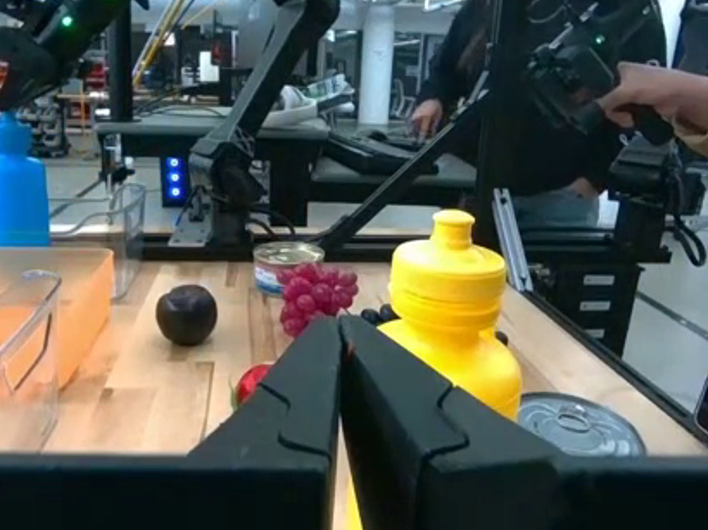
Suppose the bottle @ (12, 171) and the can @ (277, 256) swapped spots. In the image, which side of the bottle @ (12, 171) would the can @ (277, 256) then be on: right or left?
left
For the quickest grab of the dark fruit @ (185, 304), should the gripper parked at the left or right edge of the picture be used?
left
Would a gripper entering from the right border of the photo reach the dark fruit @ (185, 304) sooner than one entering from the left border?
no
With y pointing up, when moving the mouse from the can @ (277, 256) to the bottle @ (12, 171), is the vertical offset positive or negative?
positive
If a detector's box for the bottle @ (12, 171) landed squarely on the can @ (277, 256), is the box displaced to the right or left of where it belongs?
right
